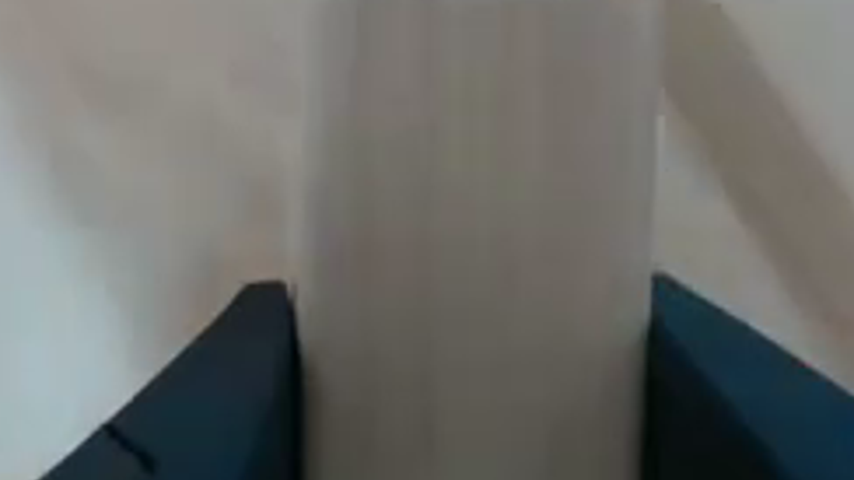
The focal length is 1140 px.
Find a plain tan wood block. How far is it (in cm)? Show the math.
Pixel: (481, 92)
Edges: (304, 341), (643, 348)
Size in pixels = √((643 − 304)² + (348 − 341)²) = 339 px
Actual size ≈ 2.7 cm
Distance = focal length × actual size ÷ size in pixels = 1140 × 2.7 ÷ 339 = 9.1 cm
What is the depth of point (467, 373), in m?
0.091
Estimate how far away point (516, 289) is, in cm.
9.1
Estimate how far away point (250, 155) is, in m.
0.184
